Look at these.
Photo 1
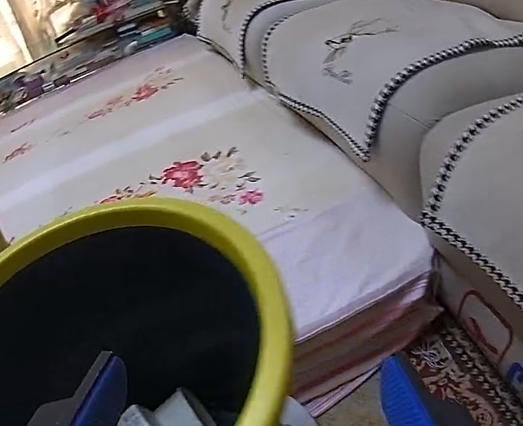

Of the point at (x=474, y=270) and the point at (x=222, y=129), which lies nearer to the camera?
The point at (x=474, y=270) is in front.
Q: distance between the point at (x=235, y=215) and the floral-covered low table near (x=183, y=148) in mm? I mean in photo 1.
Best guess: 402 mm.
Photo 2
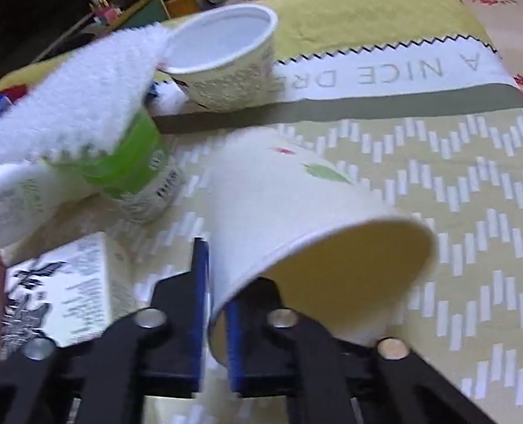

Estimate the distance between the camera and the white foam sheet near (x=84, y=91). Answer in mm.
Its depth is about 150 mm.
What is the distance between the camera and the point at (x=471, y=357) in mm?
Close to 125 mm.
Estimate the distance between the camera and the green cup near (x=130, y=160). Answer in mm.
The depth is 180 mm.
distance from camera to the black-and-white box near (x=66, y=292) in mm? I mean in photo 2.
154 mm or so.
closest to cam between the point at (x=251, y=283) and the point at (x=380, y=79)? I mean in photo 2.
The nearer one is the point at (x=251, y=283).
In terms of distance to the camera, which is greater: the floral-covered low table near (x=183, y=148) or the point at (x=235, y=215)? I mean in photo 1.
the floral-covered low table near (x=183, y=148)
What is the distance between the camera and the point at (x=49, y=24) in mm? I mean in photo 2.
1486 mm from the camera.
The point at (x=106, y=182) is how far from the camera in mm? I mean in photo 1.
I'd estimate 1301 mm.
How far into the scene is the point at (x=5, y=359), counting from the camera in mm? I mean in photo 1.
275 mm, roughly.
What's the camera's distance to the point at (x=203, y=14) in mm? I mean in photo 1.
1782 mm from the camera.
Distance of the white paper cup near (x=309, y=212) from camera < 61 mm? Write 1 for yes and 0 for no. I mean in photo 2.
0
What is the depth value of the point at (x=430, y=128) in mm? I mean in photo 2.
Maybe 199 mm.
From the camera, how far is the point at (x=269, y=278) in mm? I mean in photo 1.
Looks like 222 mm.
